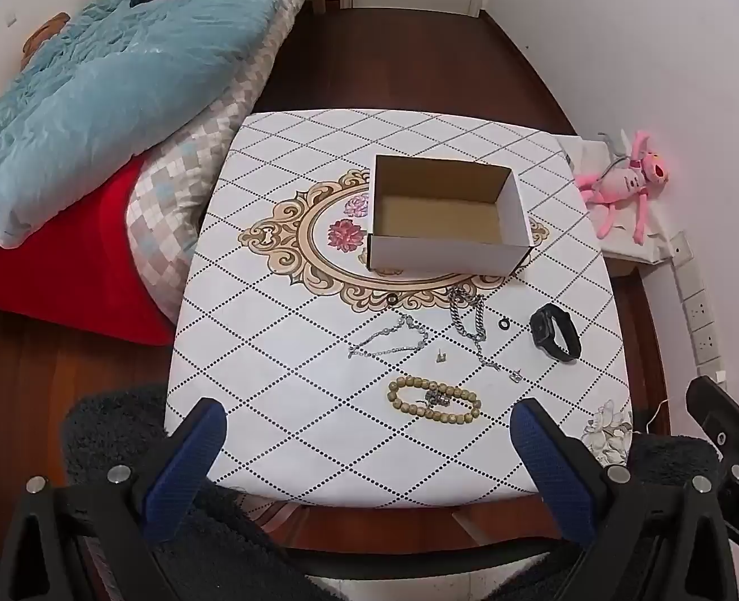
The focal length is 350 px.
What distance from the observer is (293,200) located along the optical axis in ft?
1.451

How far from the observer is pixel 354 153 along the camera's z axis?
48.0 centimetres

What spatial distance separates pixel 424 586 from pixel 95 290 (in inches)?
25.40

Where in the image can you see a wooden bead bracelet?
[433,400]

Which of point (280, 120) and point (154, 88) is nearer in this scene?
point (154, 88)

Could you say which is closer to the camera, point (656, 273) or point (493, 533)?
point (493, 533)

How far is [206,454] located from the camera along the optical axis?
0.291 feet

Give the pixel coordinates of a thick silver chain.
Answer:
(467,314)

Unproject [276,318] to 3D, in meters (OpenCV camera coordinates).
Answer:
(-0.103, 0.020, 0.377)

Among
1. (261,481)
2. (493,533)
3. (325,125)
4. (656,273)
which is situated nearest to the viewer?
(261,481)

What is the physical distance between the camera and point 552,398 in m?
0.345

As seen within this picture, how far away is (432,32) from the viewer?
153.3 cm

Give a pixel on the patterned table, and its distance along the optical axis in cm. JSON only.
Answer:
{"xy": [307, 424], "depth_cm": 33.3}

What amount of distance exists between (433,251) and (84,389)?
1061 mm

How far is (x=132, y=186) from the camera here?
39.8 cm

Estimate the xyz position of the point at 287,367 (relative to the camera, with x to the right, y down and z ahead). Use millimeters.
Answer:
(-87, 71, 355)

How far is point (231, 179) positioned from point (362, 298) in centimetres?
27.0

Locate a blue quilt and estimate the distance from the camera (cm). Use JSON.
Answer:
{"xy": [110, 75], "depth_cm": 33.9}

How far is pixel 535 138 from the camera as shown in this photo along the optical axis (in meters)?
0.517

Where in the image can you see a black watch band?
[554, 332]

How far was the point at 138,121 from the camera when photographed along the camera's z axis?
0.368 metres

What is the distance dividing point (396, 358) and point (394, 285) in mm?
85

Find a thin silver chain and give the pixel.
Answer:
(388,338)
